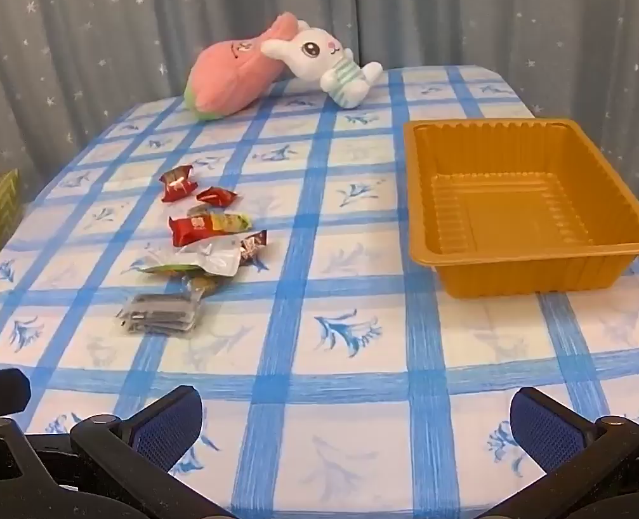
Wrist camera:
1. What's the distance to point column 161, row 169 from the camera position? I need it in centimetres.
Looks like 69.1 centimetres.
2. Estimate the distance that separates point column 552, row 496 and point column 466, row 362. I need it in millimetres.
I'd say 296 millimetres.
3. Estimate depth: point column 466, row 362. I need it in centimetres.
Maybe 34.1 centimetres.
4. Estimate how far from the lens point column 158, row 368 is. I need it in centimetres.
Depth: 38.4 centimetres.
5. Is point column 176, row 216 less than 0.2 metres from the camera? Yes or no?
no
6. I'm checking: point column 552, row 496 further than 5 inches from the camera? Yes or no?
no
